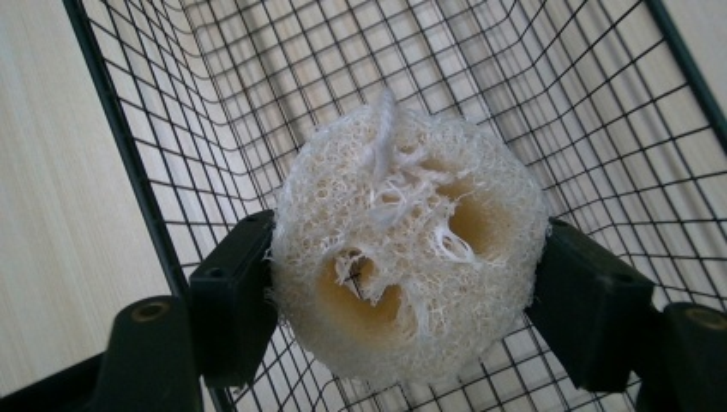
| the basket at pixel column 223, row 74 camera range | 7.3 inches |
| the pale round loofah sponge at pixel column 412, row 213 width, estimated | 2.2 inches |
| camera-to-pale round loofah sponge at pixel column 412, row 213 distance | 2.6 inches |
